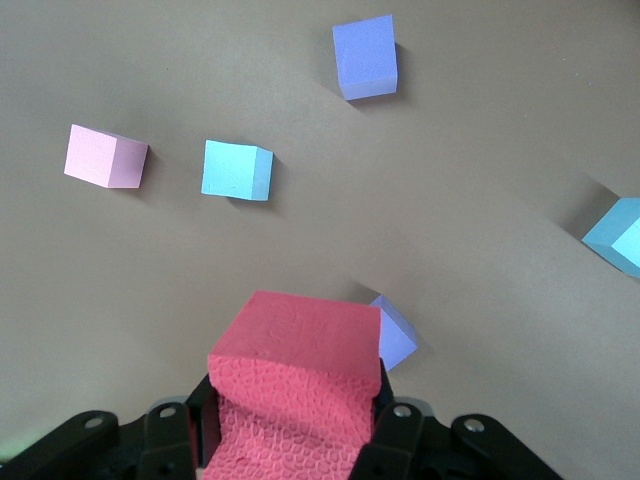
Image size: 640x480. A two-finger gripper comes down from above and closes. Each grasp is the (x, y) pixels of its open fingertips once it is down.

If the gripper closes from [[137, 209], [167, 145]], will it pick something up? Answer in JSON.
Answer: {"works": false, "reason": "misses"}

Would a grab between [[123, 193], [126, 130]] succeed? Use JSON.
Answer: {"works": true}

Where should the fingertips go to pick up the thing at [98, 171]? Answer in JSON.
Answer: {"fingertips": [[106, 192], [121, 125]]}

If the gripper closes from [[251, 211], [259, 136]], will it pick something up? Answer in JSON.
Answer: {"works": true}

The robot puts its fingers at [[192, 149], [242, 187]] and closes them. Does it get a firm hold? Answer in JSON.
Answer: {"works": false, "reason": "finger_hits_object"}

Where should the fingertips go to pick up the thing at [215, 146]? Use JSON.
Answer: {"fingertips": [[238, 137], [238, 205]]}

